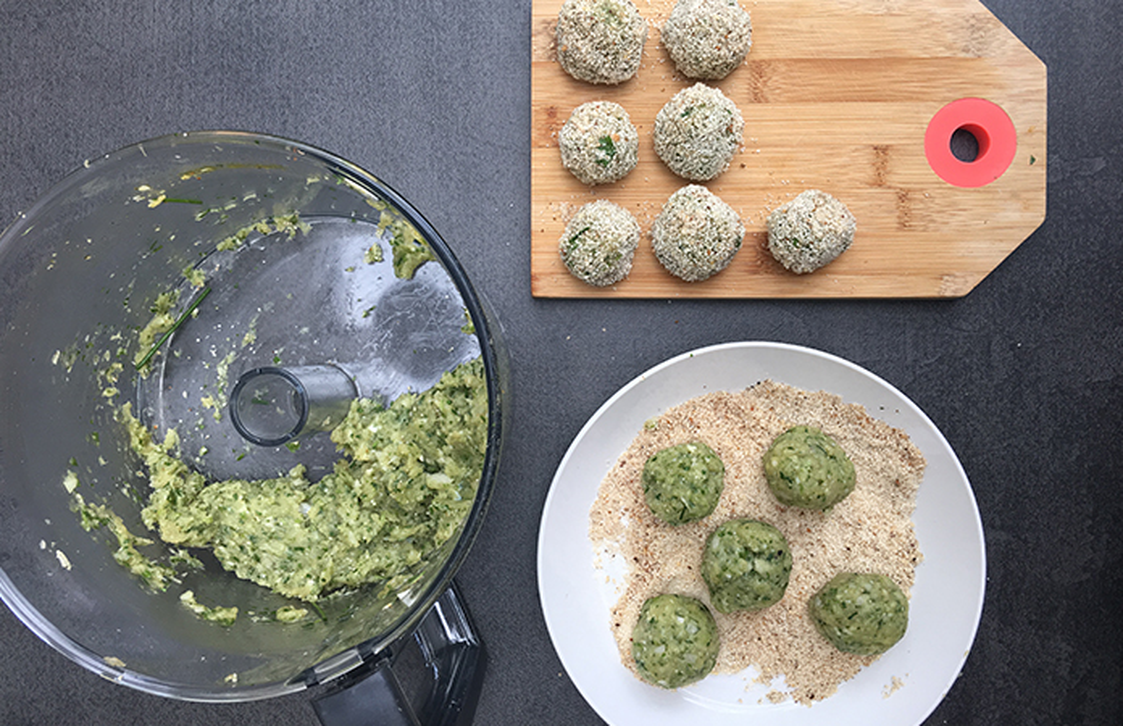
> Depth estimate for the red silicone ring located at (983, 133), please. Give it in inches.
Roughly 16 in.
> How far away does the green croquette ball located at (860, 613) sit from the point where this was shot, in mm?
Roughly 378 mm.
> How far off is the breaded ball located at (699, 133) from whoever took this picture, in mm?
Roughly 389 mm.
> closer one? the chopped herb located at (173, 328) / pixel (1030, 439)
The chopped herb located at (173, 328).
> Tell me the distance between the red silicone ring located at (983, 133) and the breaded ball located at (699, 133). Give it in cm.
Roughly 14 cm.
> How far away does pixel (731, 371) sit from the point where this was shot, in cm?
Roughly 40 cm.
